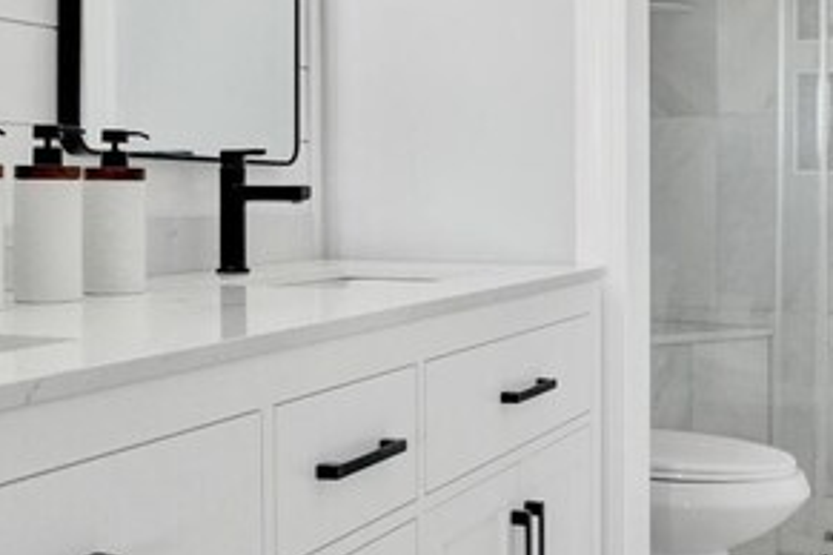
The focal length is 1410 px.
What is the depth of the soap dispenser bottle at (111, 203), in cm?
174.2
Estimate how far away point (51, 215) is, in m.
1.610
